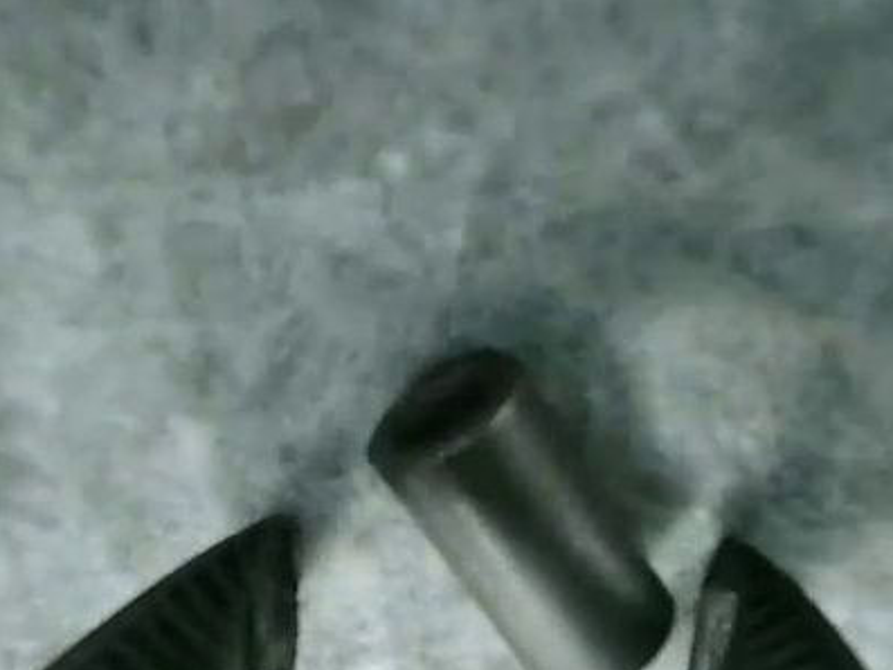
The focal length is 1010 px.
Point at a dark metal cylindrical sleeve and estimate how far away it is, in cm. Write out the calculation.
Position in the image: (522, 522)
Endpoints: (421, 372), (644, 666)
Size in pixels = √((644 - 421)² + (666 - 372)²) = 369 px
Physical size ≈ 3.9 cm
Distance = focal length · physical size / size in pixels = 1010 · 3.9 / 369 = 10.7 cm
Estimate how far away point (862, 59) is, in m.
0.084
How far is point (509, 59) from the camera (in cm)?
8.6
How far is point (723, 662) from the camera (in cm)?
9.6
